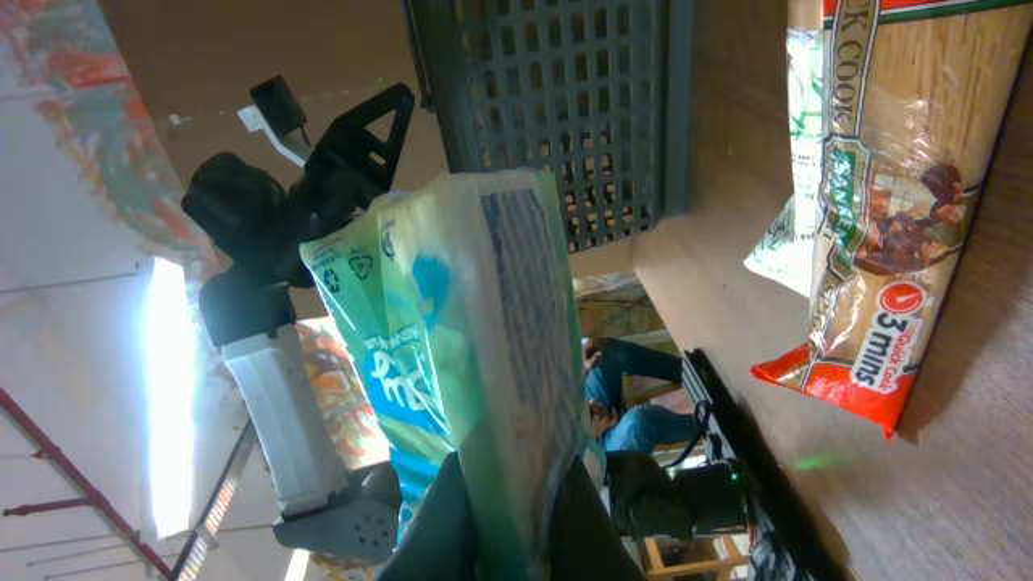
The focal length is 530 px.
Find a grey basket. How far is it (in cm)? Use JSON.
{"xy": [554, 86], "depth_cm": 53.6}
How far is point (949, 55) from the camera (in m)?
0.21
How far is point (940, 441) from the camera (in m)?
0.29
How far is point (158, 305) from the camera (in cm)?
260.3
